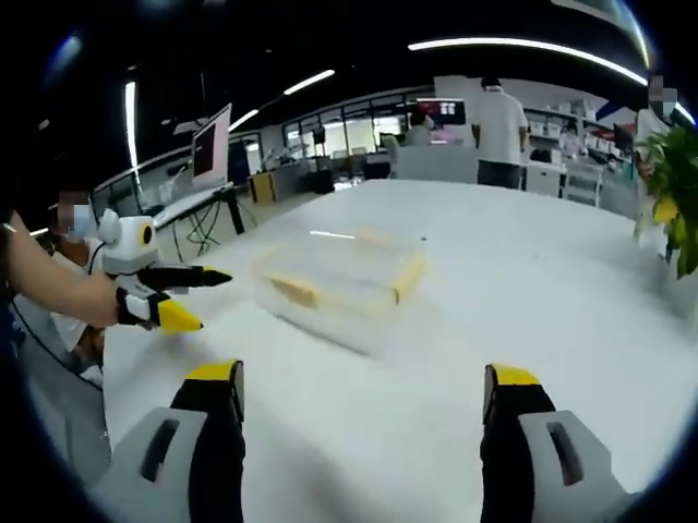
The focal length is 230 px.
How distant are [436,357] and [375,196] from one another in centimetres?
66.2

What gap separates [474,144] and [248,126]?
5331mm

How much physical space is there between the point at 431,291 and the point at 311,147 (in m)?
5.841

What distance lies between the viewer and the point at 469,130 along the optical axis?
2.415 metres

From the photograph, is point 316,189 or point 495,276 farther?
point 316,189

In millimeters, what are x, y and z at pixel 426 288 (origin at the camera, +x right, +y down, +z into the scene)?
(89, 29, 288)

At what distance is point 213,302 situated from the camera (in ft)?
1.056

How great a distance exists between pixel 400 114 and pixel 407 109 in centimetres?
21.7

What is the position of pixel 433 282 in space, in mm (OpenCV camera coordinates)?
(101, 23, 296)

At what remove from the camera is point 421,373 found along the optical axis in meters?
0.183

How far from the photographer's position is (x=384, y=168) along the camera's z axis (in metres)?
4.308

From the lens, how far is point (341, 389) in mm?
180

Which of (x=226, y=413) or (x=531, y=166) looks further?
(x=531, y=166)

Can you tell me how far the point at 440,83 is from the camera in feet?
11.685

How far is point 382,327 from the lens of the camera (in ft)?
0.792

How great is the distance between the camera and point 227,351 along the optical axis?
22.8 centimetres
